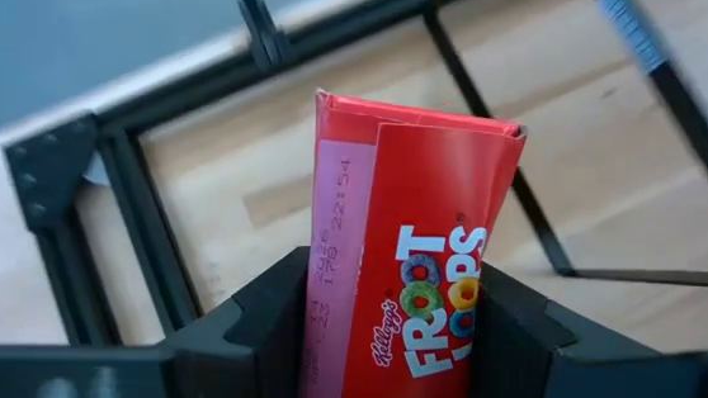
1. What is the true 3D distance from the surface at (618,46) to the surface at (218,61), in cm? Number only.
28.5
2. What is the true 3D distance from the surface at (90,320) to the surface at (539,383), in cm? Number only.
26.8
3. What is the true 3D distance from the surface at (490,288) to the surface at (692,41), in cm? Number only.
12.5
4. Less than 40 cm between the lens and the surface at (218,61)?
yes
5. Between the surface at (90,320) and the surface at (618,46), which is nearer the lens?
surface at (90,320)
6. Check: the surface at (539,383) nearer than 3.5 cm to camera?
no
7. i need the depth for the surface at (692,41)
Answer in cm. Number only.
13.8
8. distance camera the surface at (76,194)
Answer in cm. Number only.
26.4
